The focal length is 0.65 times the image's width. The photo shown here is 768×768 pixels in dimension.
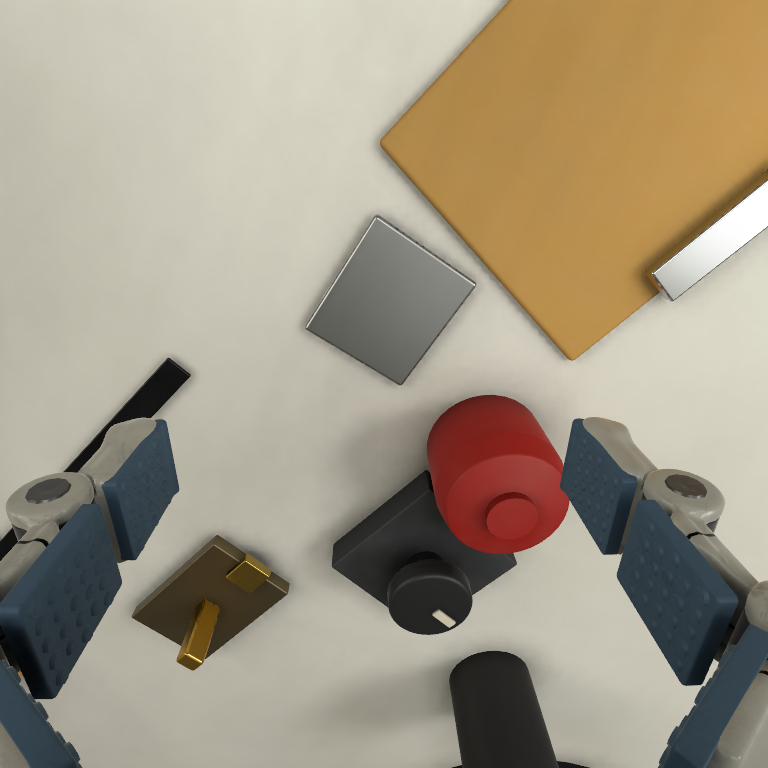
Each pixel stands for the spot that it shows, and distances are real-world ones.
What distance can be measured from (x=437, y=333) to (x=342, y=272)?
0.085m

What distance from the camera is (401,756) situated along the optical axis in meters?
0.627

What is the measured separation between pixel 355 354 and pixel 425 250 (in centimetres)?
9.4

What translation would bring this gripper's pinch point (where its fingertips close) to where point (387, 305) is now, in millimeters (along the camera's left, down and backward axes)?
(-6, -77, -236)

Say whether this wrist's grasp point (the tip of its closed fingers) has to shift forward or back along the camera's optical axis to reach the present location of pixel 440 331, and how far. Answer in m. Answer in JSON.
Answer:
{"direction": "forward", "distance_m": 0.247}

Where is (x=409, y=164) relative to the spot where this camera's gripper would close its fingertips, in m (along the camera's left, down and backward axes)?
(-0.020, -0.164, -0.196)

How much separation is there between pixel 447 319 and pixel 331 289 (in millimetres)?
89

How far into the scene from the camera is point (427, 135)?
32.8 centimetres

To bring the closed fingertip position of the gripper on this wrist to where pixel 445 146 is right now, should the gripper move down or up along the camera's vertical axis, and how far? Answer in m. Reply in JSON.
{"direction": "up", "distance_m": 0.174}

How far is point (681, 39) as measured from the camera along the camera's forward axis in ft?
1.018

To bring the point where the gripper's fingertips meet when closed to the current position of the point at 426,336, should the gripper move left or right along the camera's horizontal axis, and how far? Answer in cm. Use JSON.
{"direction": "right", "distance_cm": 3.6}

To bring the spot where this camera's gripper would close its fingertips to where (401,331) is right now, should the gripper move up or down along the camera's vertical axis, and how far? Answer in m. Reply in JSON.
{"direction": "up", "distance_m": 0.058}

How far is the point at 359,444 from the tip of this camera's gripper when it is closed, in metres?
0.298

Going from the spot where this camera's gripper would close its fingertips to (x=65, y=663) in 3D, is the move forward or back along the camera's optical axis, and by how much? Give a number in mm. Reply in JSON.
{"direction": "back", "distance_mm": 49}

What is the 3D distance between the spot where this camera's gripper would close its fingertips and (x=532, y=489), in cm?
24.6

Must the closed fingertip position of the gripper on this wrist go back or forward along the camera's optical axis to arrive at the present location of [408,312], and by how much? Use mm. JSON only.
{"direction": "forward", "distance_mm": 239}

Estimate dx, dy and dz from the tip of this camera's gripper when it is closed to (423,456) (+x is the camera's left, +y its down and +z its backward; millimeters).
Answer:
(-38, 45, -303)

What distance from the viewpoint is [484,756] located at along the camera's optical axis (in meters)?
0.465

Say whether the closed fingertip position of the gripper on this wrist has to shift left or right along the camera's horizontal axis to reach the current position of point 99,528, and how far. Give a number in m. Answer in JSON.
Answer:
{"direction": "left", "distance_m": 0.053}

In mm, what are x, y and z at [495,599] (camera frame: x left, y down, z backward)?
(-114, 220, -518)
